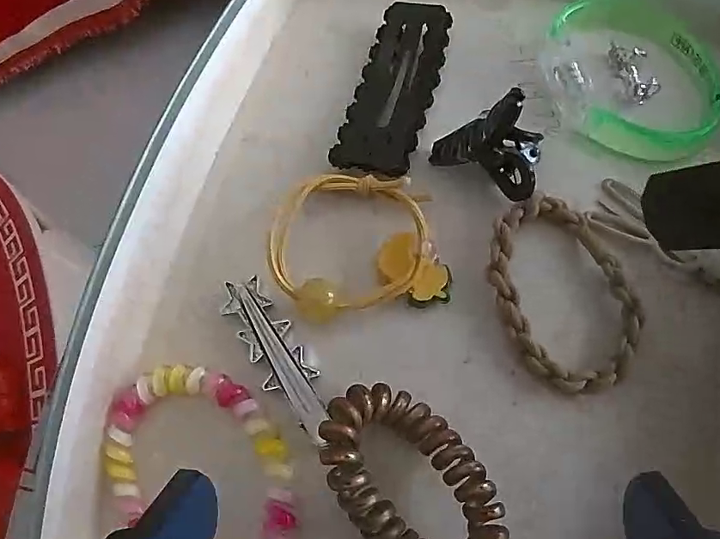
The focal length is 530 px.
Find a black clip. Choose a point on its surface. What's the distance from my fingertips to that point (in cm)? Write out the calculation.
Where the fingertips would meet: at (418, 465), depth ≈ 13.1 cm
Black clip: at (491, 142), depth ≈ 15.7 cm
Forward = object depth - fingertip depth = 15.7 - 13.1 = 2.6 cm
Right of the fingertips ≈ 2.3 cm
Down from the fingertips ≈ -9.3 cm
Total distance = sqrt(forward^2 + right^2 + down^2) = sqrt(2.6^2 + 2.3^2 + (-9.3)^2) = 9.9 cm
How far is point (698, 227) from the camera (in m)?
0.105
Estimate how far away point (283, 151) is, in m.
0.180
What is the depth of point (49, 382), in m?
0.377
